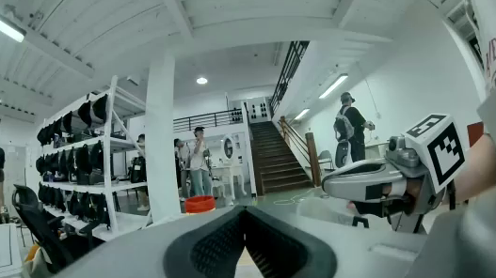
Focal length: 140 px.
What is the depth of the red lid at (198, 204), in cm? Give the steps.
Real span ≈ 17.2 cm
Edges: (184, 204), (215, 204)
Span in pixels = 215 - 184 = 31 px
Depth = focal length · real span / span in pixels = 140 · 17.2 / 31 = 77.7 cm
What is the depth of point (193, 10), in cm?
128.3
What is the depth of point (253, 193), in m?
3.08
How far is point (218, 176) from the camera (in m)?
3.29
